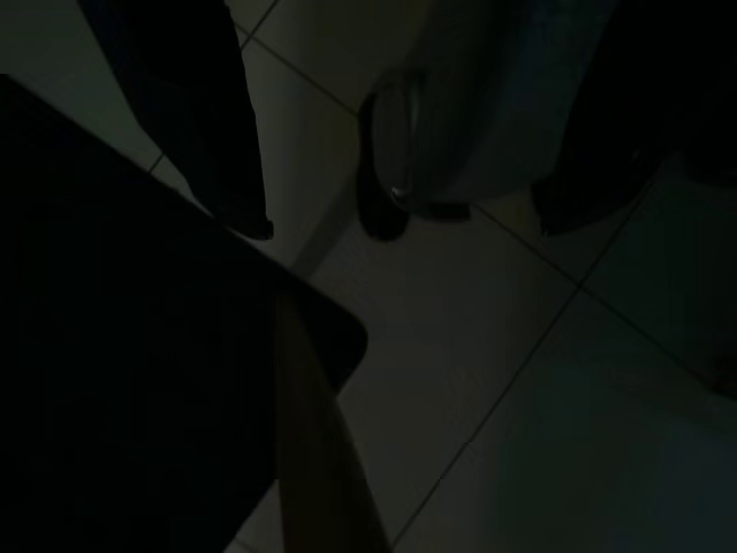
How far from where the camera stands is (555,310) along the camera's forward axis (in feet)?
2.159

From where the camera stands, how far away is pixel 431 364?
0.653 m

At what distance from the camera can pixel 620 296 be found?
0.665 metres

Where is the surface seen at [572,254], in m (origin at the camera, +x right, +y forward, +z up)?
(0.293, 0.654, 0.044)

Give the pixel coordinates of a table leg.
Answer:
(312, 448)

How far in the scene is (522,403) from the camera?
665mm

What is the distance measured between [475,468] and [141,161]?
25.13 inches

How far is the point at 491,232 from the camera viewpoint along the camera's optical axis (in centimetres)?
64.3

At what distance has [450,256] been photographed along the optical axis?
2.109 feet

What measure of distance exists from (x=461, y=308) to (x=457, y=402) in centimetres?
13.8

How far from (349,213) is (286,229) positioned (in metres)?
0.090

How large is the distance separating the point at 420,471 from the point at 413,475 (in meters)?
0.011

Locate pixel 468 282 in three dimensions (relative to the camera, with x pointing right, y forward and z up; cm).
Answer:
(14.0, 64.7, 0.2)

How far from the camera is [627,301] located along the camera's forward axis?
0.666 metres

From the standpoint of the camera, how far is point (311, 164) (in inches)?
24.40
